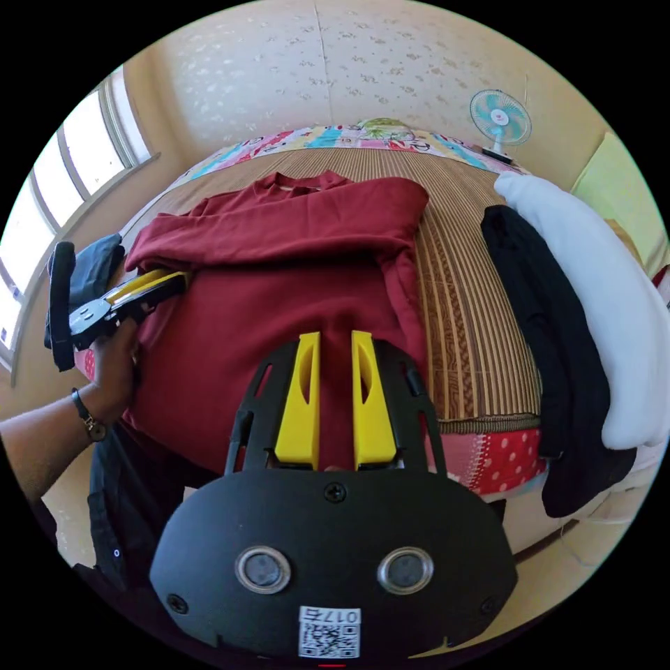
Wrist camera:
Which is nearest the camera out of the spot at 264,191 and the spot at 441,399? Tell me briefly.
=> The spot at 441,399, I think.
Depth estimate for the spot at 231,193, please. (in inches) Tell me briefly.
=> Approximately 14.1 inches.
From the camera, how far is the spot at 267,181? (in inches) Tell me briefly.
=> It's 13.8 inches away.
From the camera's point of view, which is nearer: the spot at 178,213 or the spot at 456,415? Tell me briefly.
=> That would be the spot at 456,415.
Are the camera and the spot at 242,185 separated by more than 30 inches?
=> no
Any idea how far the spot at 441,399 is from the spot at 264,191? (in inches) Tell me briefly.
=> Close to 19.4 inches.
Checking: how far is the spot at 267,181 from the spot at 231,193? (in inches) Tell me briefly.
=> I get 3.8 inches.
